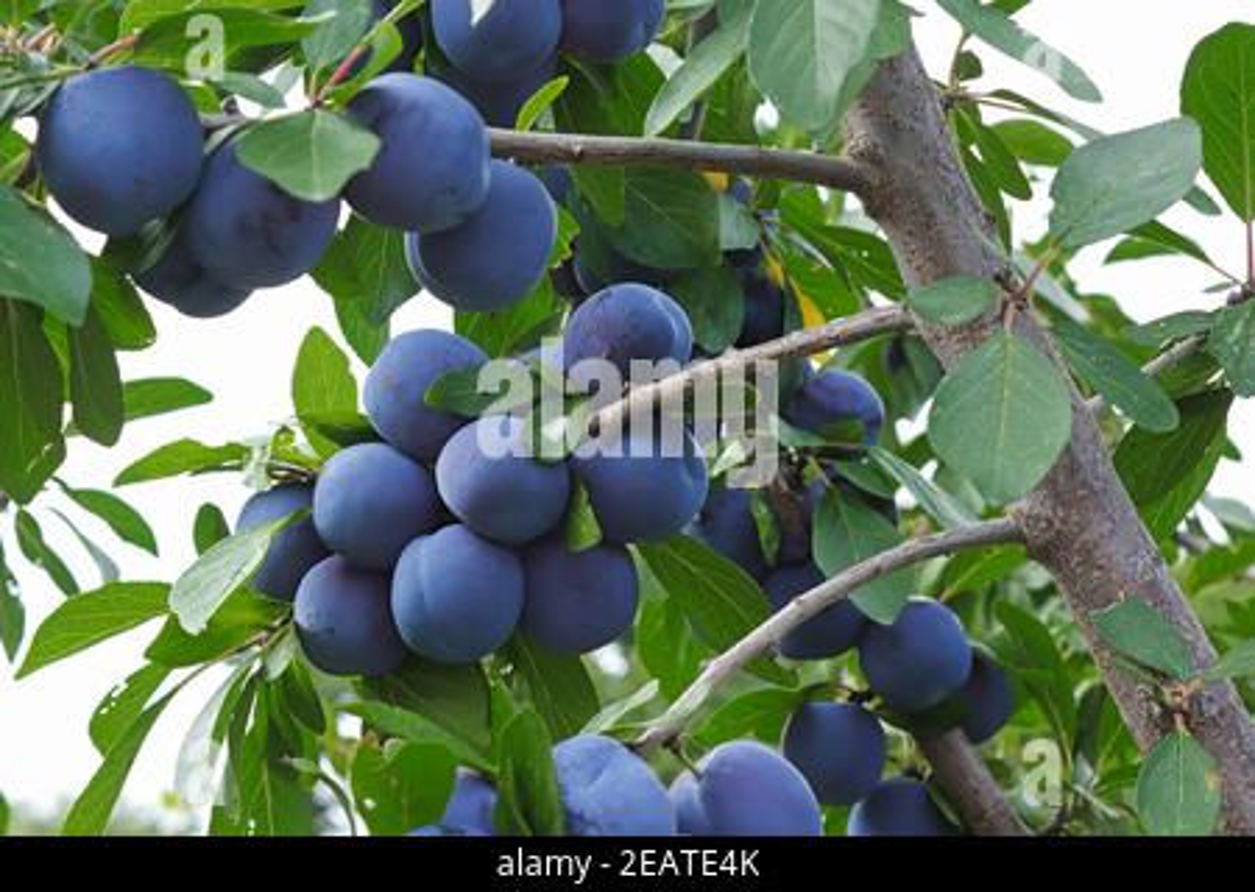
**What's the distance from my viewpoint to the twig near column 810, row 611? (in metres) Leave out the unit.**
0.865

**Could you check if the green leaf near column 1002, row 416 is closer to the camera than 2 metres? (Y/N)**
Y

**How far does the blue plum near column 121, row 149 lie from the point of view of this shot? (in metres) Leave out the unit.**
0.782

